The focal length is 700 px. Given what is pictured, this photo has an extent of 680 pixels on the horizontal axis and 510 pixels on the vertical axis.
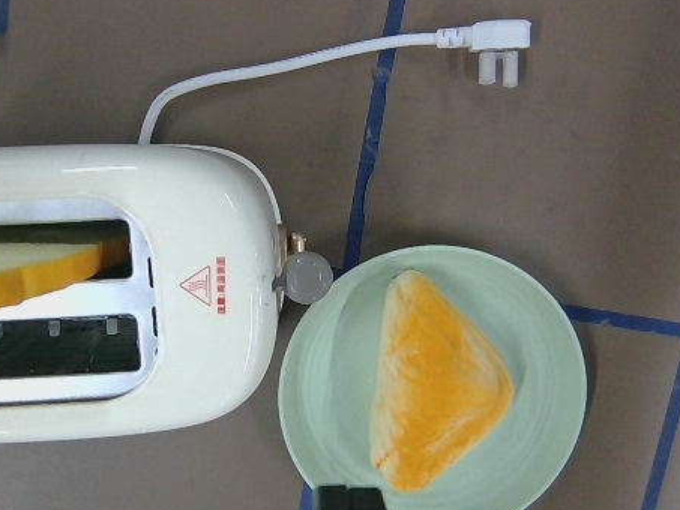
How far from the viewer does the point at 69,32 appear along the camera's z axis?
1.385 feet

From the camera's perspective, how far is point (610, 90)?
44.8 cm

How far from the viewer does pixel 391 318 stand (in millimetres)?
425

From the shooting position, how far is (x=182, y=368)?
29.3cm

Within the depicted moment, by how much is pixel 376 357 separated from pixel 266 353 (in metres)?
0.158

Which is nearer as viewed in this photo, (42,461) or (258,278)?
(258,278)

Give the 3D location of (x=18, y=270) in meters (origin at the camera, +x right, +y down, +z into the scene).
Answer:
(-0.116, 0.006, 0.244)

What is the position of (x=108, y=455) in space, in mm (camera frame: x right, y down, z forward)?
(-154, 134, 452)

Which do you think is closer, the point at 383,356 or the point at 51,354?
the point at 51,354

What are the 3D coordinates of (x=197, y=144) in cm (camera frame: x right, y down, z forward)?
(-9.0, -6.9, 43.5)

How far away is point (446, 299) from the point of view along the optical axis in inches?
17.02

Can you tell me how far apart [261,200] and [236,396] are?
0.087 metres

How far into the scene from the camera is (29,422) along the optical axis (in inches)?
11.48

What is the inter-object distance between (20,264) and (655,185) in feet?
1.254

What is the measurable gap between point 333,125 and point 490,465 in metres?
0.245

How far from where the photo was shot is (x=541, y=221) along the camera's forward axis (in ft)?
1.493

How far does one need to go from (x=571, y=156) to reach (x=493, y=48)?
3.44 inches

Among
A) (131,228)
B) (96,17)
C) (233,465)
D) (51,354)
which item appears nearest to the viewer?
(131,228)

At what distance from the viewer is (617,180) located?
0.455 metres

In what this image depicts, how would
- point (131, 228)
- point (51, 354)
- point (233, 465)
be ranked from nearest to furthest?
point (131, 228) < point (51, 354) < point (233, 465)

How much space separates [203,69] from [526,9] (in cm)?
20.1

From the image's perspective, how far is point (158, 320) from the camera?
0.291 m

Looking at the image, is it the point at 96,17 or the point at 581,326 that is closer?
the point at 96,17
